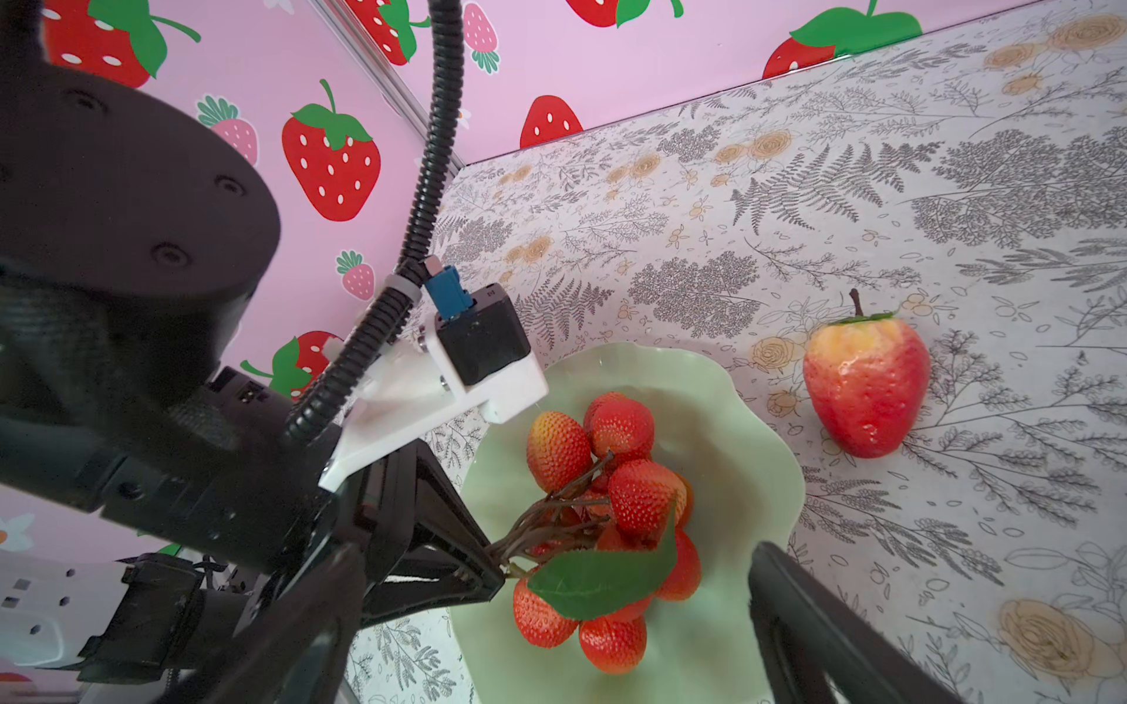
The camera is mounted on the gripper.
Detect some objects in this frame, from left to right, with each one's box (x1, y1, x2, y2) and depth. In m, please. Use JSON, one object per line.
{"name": "light green plate", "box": [451, 343, 804, 704], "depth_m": 0.227}
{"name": "red artificial strawberry", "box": [513, 577, 579, 649], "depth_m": 0.189}
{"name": "red artificial strawberry", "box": [519, 96, 583, 148], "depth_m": 0.711}
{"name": "red artificial strawberry", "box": [579, 617, 647, 675], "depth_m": 0.192}
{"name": "red artificial strawberry", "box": [590, 397, 655, 466], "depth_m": 0.222}
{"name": "red artificial strawberry", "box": [596, 523, 654, 622], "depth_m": 0.198}
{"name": "red artificial strawberry", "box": [609, 459, 687, 538], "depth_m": 0.195}
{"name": "red artificial strawberry", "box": [656, 529, 702, 601], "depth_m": 0.195}
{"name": "red artificial strawberry", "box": [762, 38, 835, 79], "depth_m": 0.476}
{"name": "red artificial strawberry", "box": [803, 289, 931, 458], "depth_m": 0.219}

